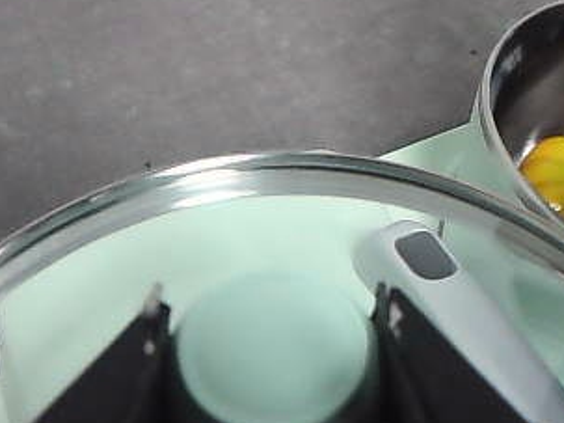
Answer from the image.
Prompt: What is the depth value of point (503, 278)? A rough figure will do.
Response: 18 cm

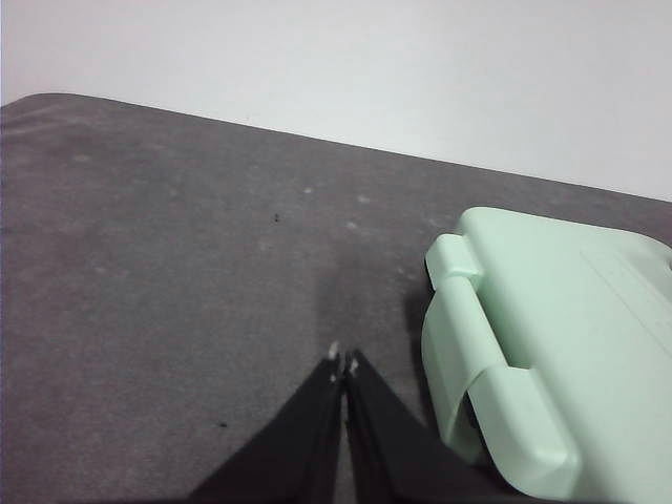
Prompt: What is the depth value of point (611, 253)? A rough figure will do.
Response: 32 cm

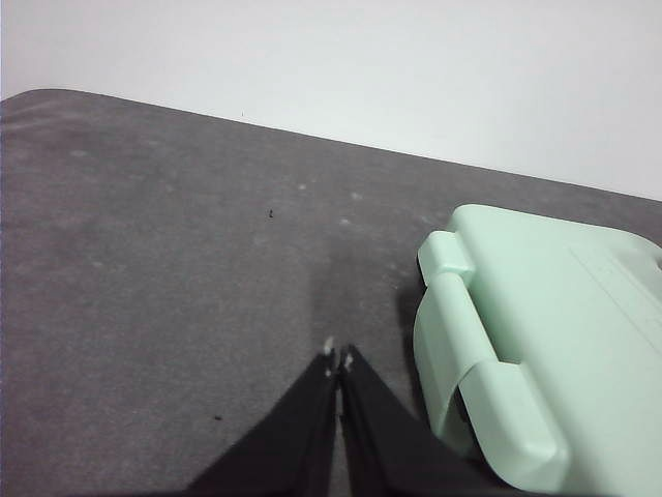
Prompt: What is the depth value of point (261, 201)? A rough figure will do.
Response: 48 cm

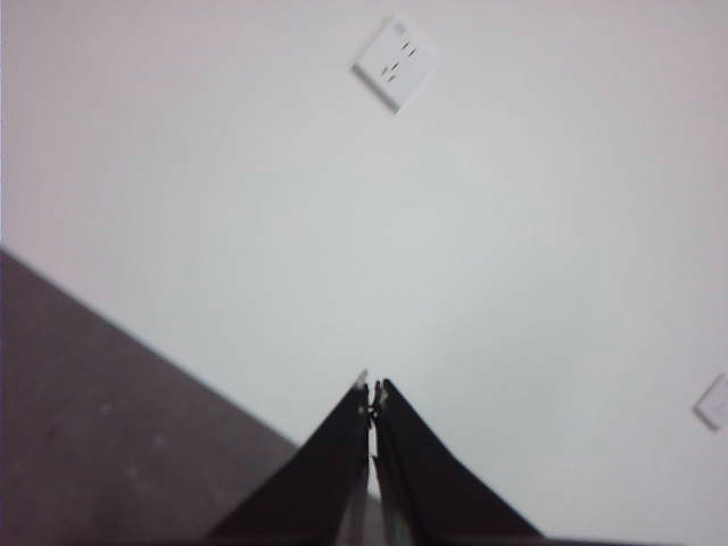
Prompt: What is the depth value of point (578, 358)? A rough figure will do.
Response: 89 cm

